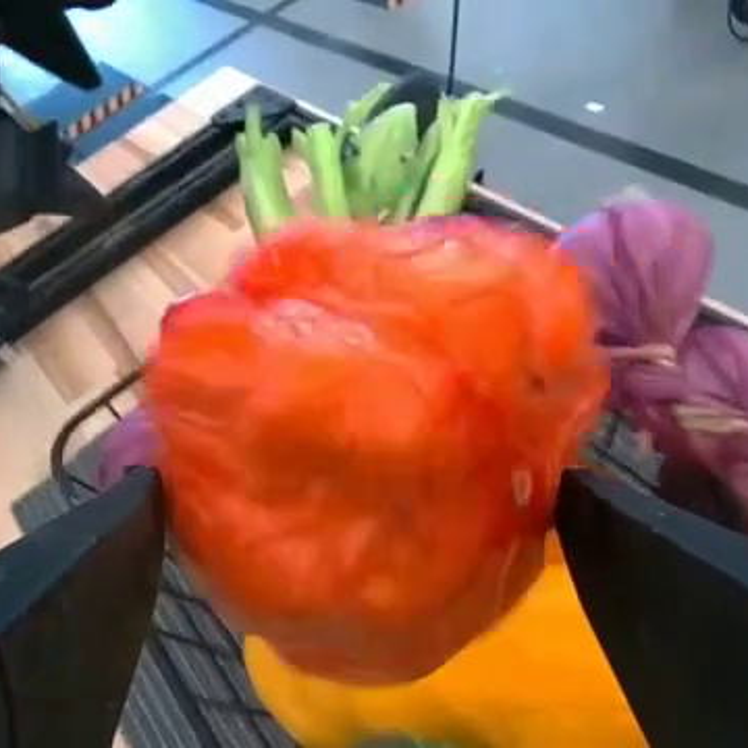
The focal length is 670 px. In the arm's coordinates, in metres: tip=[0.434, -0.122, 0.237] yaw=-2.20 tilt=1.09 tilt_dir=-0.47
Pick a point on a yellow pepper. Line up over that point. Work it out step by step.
Yellow pepper: pixel (526, 692)
Spot straight below the gripper: (370, 492)
Gap right in the image: about 0.018 m
Gap up in the image: about -0.006 m
Image right, in the arm's axes = (cos(yaw), sin(yaw)) = (cos(-2.20), sin(-2.20)) = (-0.589, -0.808)
Image up, in the arm's axes = (-sin(yaw), cos(yaw)) = (0.808, -0.589)
Move = gap right * image right + gap up * image up = 0.018 * (-0.589, -0.808) + (-0.006) * (0.808, -0.589) = (-0.015, -0.011) m
New position = tip + move = (0.434, -0.122) + (-0.015, -0.011) = (0.419, -0.133) m
Distance to move = sqrt((-0.015)^2 + (-0.011)^2) = 0.019 m
Lined up before moving (within 0.02 m)? 0.019 < 0.02, so yes
